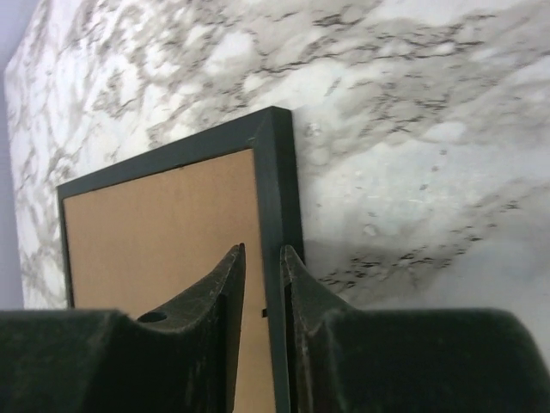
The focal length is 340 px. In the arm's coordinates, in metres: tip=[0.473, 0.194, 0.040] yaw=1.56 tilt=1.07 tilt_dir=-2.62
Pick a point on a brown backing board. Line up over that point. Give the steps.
Brown backing board: pixel (148, 236)
Spot straight below the gripper: (279, 250)
Error right in the image ~ -0.134 m
Error up in the image ~ 0.000 m
Image right, in the arm's axes = (cos(yaw), sin(yaw)) = (cos(1.56), sin(1.56)) = (0.011, 1.000)
Image up, in the arm's axes = (-sin(yaw), cos(yaw)) = (-1.000, 0.011)
Move = error right * image right + error up * image up = -0.134 * (0.011, 1.000) + 0.000 * (-1.000, 0.011) = (-0.001, -0.134) m
Goal = tip + move = (0.473, 0.194) + (-0.001, -0.134) = (0.472, 0.060) m
Distance to move = sqrt((-0.001)**2 + (-0.134)**2) = 0.134 m
Lined up before moving (within 0.02 m)? 0.134 >= 0.02, so no
